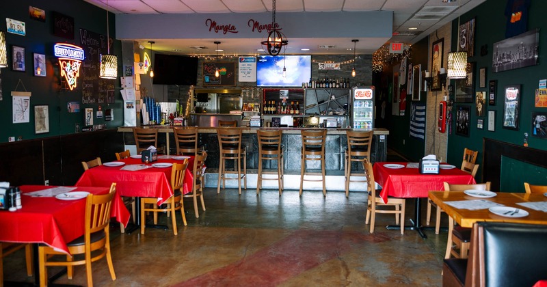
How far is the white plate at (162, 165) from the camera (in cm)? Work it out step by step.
Endpoints: (151, 165), (172, 165)
Real size ~ 25.8 cm
Size in the image = 172 - 151 = 21 px
Focal length ~ 420 px
Depth = focal length * real size / size in the image = 420 * 25.8 / 21 = 516.0 cm
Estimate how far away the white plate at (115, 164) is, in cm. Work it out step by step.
Endpoints: (102, 164), (125, 163)
Real size ~ 28.9 cm
Size in the image = sqrt((125 - 102)**2 + (164 - 163)**2) = 23 px
Depth = focal length * real size / size in the image = 420 * 28.9 / 23 = 527.7 cm
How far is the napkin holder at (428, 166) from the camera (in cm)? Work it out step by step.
Endpoints: (418, 167), (439, 167)
Real size ~ 24.7 cm
Size in the image = 439 - 418 = 21 px
Depth = focal length * real size / size in the image = 420 * 24.7 / 21 = 494.0 cm
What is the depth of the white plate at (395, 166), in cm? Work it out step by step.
Endpoints: (383, 165), (405, 166)
Real size ~ 28.2 cm
Size in the image = sqrt((405 - 383)**2 + (166 - 165)**2) = 22 px
Depth = focal length * real size / size in the image = 420 * 28.2 / 22 = 538.4 cm
